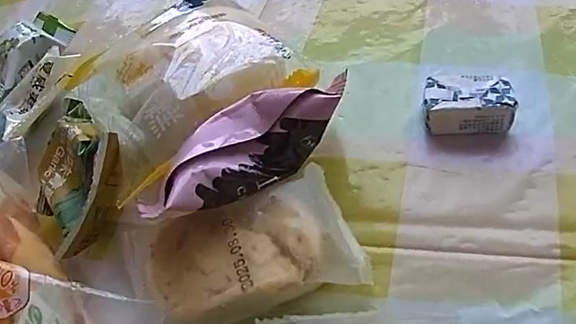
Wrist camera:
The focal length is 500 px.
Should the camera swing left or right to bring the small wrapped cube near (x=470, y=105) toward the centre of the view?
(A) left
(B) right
(B)
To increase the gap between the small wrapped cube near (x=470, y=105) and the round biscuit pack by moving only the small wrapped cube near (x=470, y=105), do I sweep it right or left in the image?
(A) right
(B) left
(A)
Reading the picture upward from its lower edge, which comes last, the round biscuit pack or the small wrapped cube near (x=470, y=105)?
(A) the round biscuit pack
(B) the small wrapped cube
(B)
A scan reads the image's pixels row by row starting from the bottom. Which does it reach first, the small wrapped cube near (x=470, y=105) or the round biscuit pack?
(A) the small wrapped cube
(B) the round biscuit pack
(B)
